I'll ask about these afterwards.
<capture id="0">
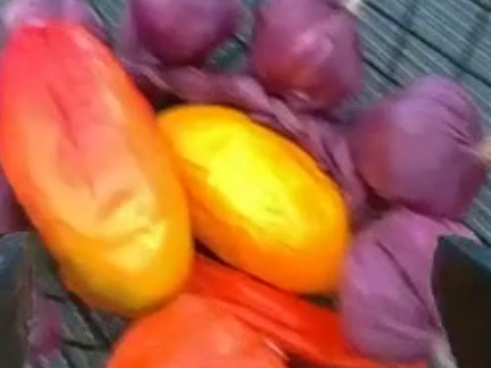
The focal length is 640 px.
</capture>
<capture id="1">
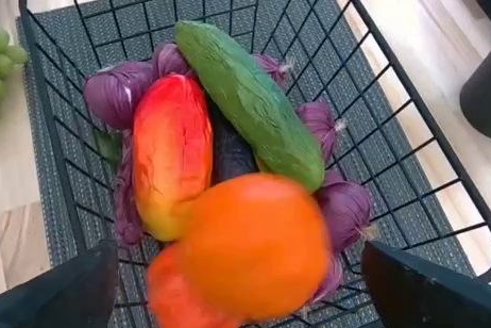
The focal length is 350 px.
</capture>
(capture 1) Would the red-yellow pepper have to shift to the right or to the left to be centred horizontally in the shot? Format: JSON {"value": "right"}
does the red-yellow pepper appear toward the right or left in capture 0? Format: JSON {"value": "left"}
